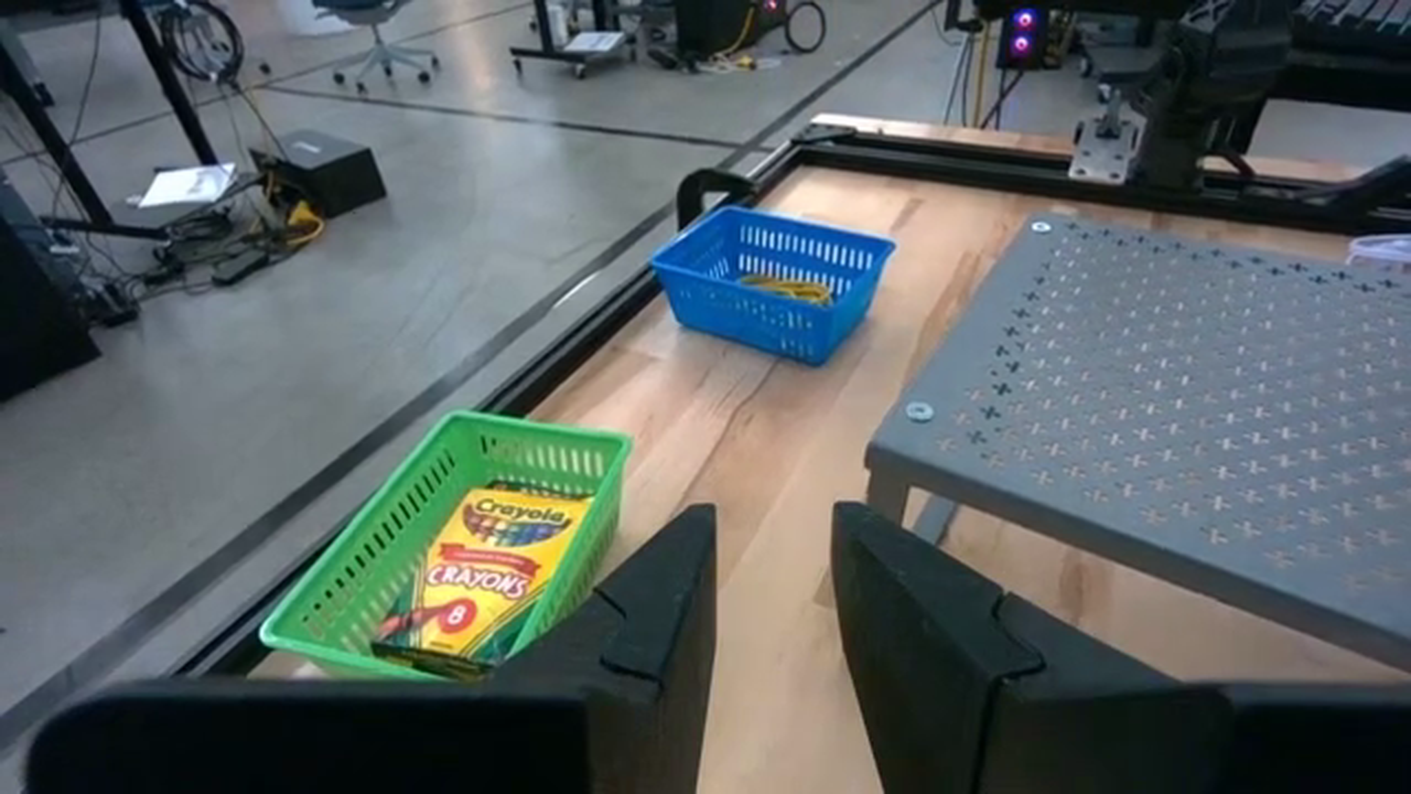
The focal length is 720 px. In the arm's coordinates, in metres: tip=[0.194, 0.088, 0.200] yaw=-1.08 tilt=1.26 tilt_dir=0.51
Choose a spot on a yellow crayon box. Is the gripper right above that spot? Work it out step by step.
Yellow crayon box: pixel (490, 565)
Spot straight below the gripper: (783, 775)
Gap right in the image ~ -0.129 m
Gap up in the image ~ 0.146 m
Image right, in the arm's axes = (cos(yaw), sin(yaw)) = (cos(-1.08), sin(-1.08)) = (0.471, -0.882)
Image up, in the arm's axes = (-sin(yaw), cos(yaw)) = (0.882, 0.471)
Move = gap right * image right + gap up * image up = -0.129 * (0.471, -0.882) + 0.146 * (0.882, 0.471) = (0.068, 0.183) m
Goal = tip + move = (0.194, 0.088) + (0.068, 0.183) = (0.262, 0.271) m
Distance to move = sqrt(0.068**2 + 0.183**2) = 0.195 m
Lined up (within 0.02 m)? 0.195 >= 0.02, so no
